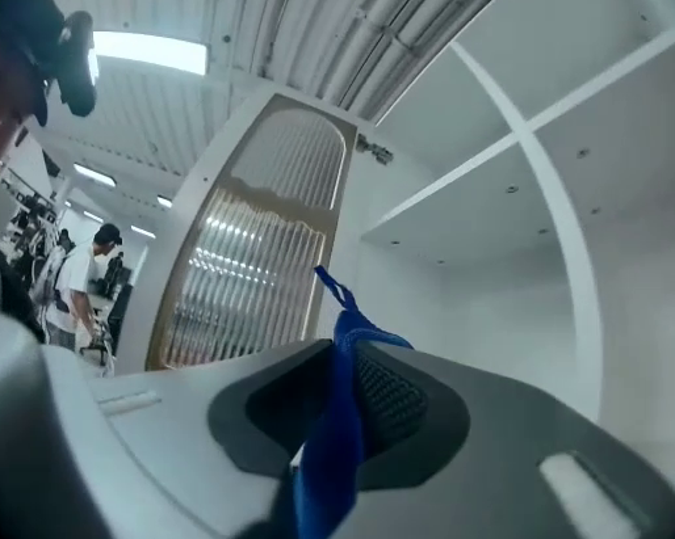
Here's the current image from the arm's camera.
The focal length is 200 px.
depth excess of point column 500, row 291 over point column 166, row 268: 0.071 m
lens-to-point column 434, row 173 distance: 0.490 m
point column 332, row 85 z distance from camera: 0.778 m
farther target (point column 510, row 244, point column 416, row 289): point column 416, row 289
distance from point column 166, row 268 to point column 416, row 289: 0.413 m
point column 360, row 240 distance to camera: 0.343 m
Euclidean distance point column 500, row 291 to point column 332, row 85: 1.146 m
